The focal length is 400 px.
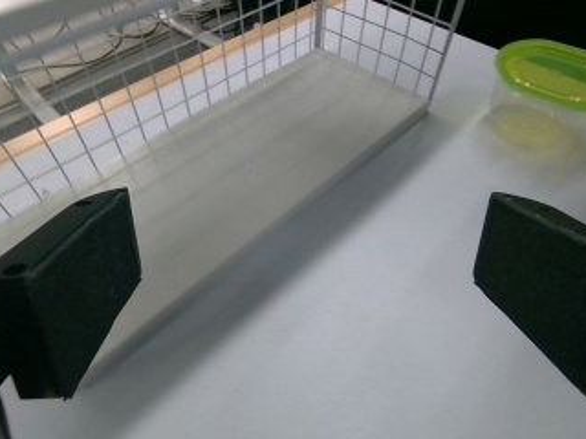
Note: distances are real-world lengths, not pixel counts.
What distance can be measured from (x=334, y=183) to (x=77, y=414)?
0.249 meters

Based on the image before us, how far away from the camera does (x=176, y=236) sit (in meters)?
0.293

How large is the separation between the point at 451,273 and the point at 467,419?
0.100 m

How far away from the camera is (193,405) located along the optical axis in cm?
23.4

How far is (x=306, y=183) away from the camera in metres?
0.330

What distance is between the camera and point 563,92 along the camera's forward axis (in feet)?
1.114

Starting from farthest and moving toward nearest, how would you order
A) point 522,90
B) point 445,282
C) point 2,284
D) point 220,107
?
1. point 220,107
2. point 522,90
3. point 445,282
4. point 2,284

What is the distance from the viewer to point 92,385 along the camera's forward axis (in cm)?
23.9

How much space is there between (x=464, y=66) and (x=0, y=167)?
1.647 feet

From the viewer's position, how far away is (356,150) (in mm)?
357

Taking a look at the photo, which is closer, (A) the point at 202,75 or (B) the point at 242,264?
(B) the point at 242,264

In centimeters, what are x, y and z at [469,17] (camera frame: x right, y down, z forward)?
(27.4, -31.4, 62.2)

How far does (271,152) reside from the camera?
35.4cm

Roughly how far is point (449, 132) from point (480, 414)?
260 millimetres

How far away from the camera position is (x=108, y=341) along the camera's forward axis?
242 millimetres

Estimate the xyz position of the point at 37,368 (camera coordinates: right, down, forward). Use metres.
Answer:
(-0.043, 0.025, 0.066)

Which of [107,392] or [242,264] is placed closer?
[107,392]
